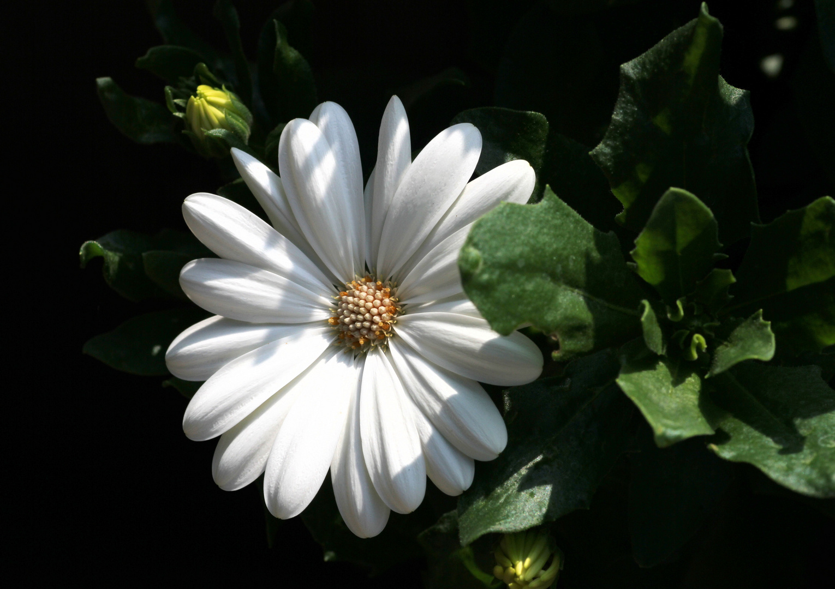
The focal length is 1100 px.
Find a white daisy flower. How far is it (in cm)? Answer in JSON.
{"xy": [349, 320], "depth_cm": 17.0}
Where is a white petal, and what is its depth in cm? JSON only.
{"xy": [356, 480], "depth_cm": 15.5}
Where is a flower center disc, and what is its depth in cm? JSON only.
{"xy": [365, 313], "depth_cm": 16.9}
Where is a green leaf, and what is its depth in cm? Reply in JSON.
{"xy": [548, 450], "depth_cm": 15.6}
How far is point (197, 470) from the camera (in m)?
0.229
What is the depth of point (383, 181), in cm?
15.8
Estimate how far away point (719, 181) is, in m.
0.156
